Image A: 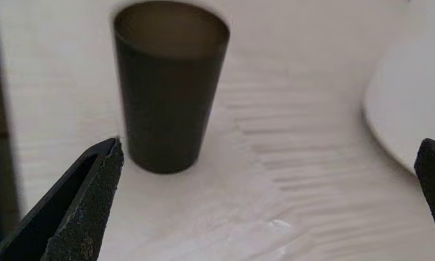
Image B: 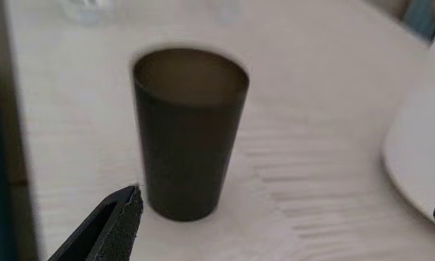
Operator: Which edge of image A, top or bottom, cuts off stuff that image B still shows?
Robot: top
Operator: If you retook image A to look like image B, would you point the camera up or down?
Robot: up
